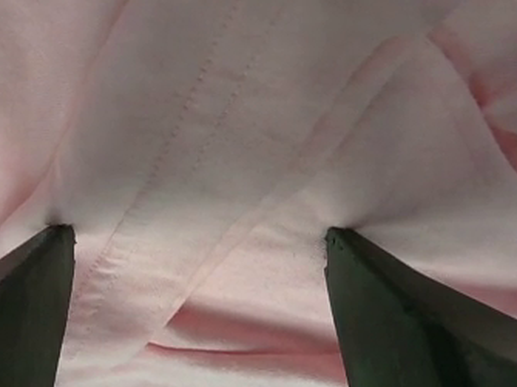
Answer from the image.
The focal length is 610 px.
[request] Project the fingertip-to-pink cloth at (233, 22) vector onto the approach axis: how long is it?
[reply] approx. 8 mm
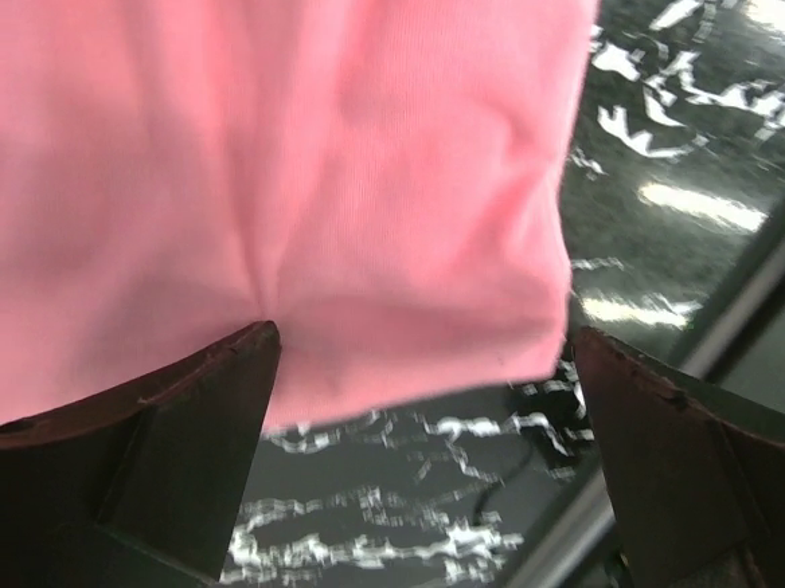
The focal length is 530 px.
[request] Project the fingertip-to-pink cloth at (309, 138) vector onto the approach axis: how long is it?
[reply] approx. 18 mm
